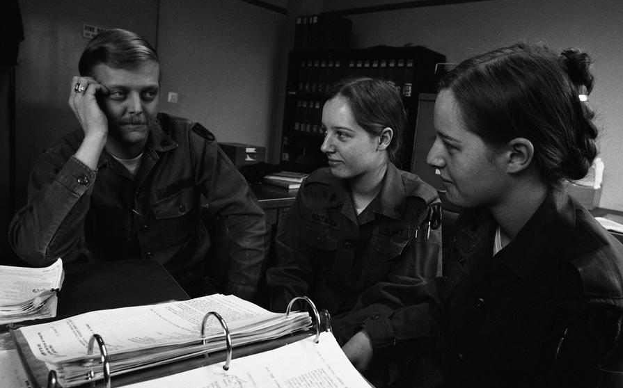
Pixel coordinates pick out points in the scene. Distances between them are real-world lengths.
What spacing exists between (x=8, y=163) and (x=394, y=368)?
3.00 metres

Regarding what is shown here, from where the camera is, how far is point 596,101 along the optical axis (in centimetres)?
310

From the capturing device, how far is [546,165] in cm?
82

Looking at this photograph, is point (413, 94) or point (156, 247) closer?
point (156, 247)

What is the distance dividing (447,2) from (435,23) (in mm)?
188

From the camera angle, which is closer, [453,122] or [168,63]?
[453,122]

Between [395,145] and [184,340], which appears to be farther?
[395,145]

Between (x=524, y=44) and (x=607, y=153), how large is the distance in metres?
2.78

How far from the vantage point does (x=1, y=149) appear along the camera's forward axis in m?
2.88

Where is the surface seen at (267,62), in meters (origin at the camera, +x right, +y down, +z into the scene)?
(-0.48, -1.43, 4.71)

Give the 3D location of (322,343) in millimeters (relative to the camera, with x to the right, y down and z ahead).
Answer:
(15, 204, 590)

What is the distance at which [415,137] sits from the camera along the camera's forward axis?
3398 millimetres

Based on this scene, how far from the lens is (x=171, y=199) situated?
1440 mm

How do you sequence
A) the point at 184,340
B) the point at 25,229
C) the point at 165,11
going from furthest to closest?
1. the point at 165,11
2. the point at 25,229
3. the point at 184,340

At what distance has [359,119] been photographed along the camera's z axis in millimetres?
1384

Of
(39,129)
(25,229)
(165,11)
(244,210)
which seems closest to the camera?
(25,229)

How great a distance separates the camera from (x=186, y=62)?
4.02 metres

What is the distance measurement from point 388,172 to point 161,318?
94 centimetres

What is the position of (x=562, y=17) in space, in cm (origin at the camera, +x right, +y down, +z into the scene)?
(186, -131, 322)

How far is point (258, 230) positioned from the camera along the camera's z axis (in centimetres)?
141

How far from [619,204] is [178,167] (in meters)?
3.06

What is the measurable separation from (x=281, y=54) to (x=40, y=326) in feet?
15.0

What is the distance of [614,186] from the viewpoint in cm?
305
